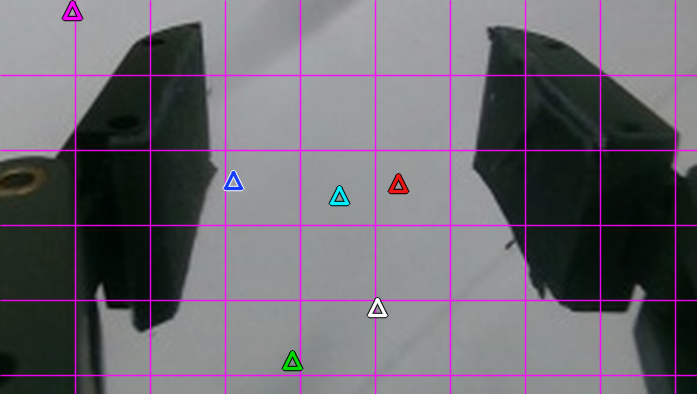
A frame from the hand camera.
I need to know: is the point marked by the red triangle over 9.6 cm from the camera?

Yep

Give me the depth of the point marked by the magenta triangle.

23.1 cm

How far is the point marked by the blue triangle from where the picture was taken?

20.4 cm

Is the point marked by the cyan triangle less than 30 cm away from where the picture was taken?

Yep

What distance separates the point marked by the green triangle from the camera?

18.0 cm

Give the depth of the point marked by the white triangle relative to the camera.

18.9 cm

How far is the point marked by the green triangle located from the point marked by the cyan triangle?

5.3 cm

